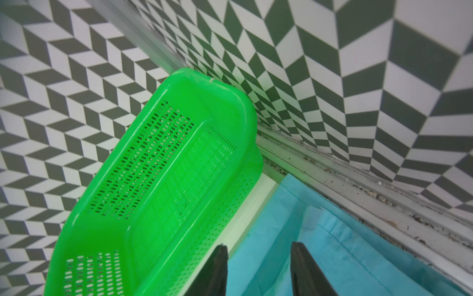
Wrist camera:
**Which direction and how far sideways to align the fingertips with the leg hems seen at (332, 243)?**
right: 3.1 inches

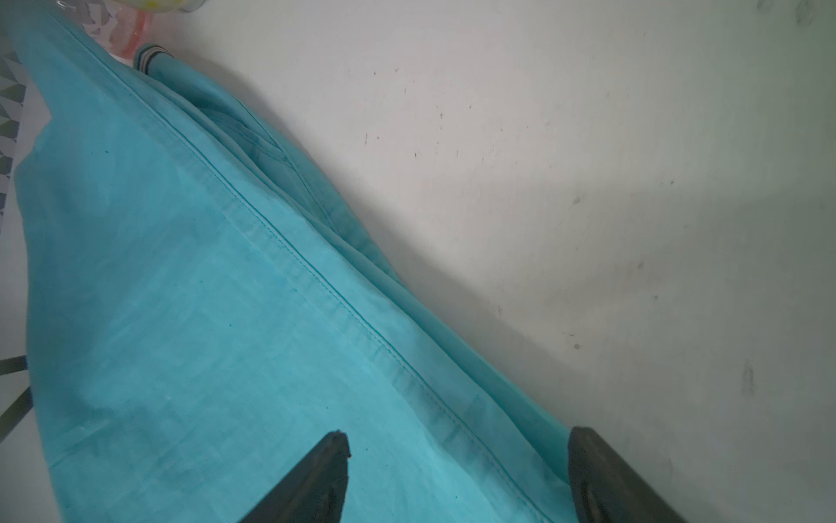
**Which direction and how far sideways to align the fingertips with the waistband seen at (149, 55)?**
left: 8.2 inches

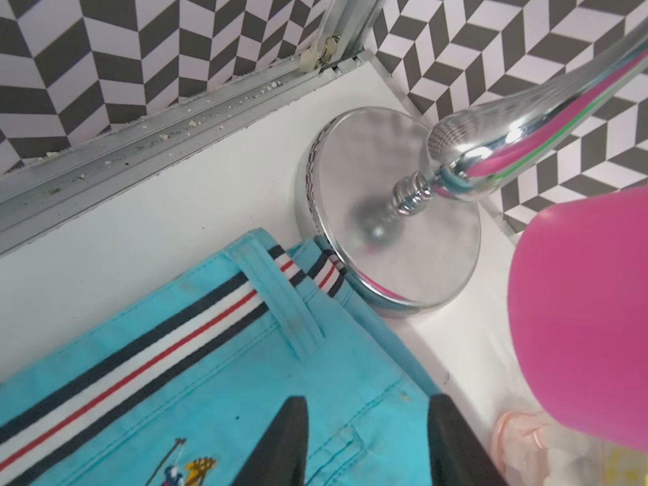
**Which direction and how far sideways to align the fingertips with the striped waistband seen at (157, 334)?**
left: 3.7 inches

